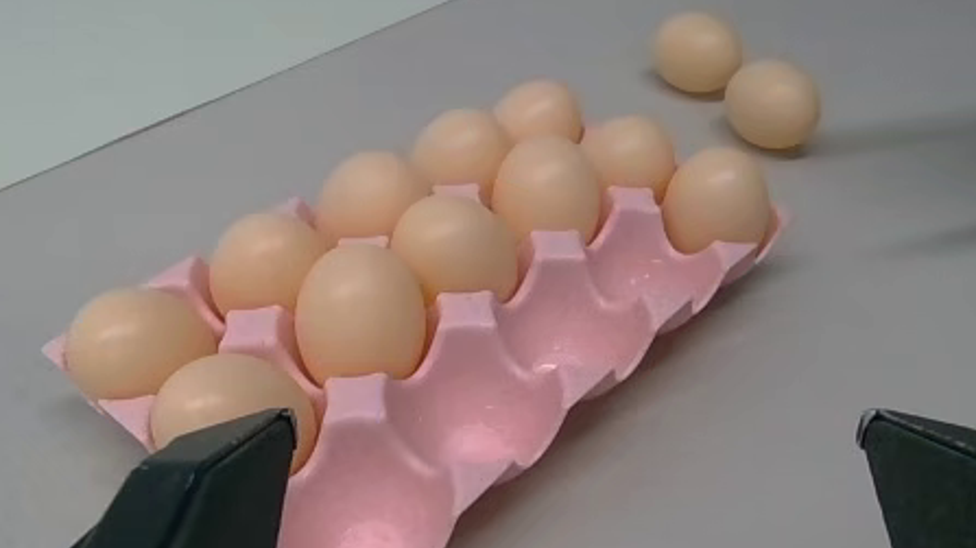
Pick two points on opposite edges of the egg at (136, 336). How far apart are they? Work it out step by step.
Actual size ~ 3.7 cm
Endpoints: (74, 378), (186, 303)
Apparent size = sqrt((186 - 74)**2 + (378 - 303)**2) = 135 px
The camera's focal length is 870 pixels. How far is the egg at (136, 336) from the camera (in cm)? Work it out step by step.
Depth = focal length * actual size / apparent size = 870 * 3.7 / 135 = 23.8 cm
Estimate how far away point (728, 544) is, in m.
0.240
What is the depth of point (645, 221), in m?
0.301
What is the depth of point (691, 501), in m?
0.251
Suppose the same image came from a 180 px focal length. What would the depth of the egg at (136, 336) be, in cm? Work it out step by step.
Depth = focal length * actual size / apparent size = 180 * 3.7 / 135 = 4.9 cm
